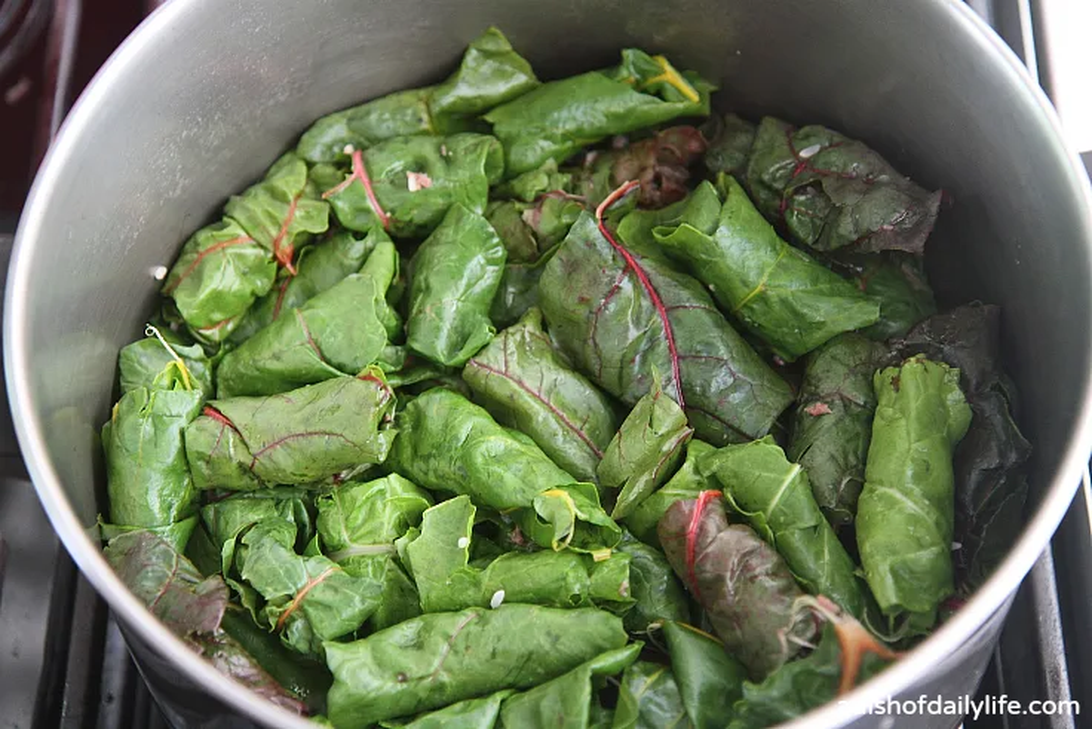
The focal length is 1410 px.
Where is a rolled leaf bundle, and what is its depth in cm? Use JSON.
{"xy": [982, 441], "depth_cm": 41.4}
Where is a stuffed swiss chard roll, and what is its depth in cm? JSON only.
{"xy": [913, 490], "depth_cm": 40.4}
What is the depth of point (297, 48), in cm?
45.7
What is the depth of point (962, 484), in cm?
41.4
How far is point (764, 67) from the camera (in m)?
0.48
